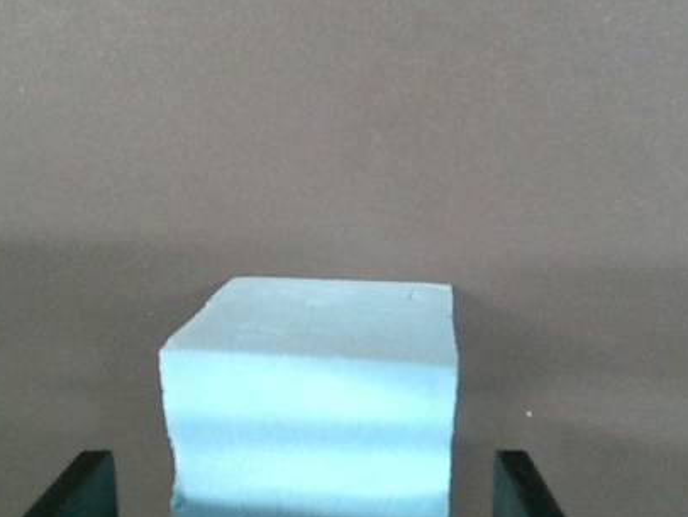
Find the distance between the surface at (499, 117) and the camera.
around 17.3 cm
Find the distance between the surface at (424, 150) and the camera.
around 17.6 cm
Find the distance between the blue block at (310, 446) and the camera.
around 13.4 cm
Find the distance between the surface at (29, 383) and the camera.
around 20.2 cm
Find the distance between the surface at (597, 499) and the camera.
around 19.5 cm
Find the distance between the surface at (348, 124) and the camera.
around 17.6 cm
